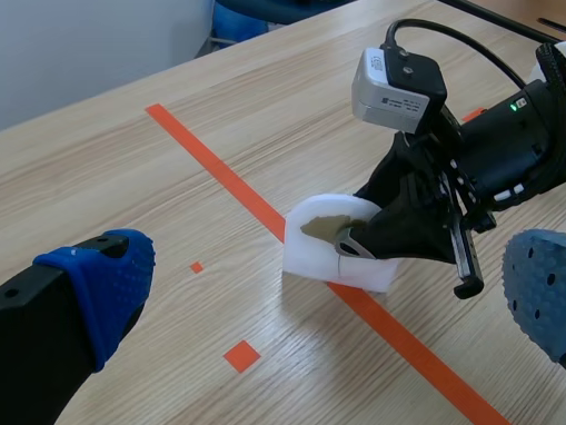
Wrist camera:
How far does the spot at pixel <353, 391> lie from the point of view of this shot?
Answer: Approx. 0.302 m.
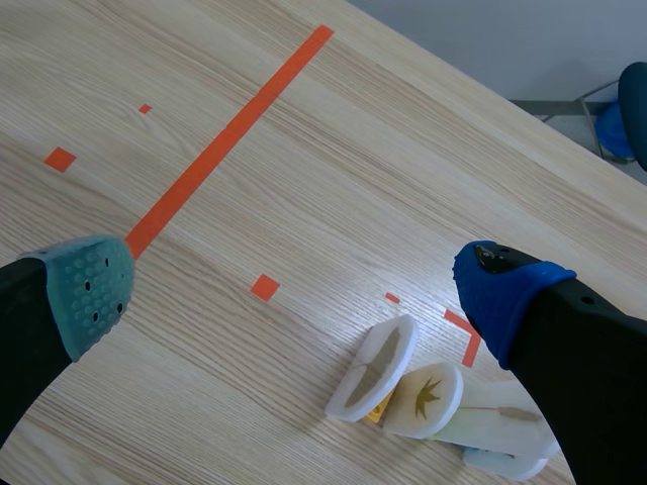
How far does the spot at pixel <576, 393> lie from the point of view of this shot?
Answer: Approx. 0.076 m.
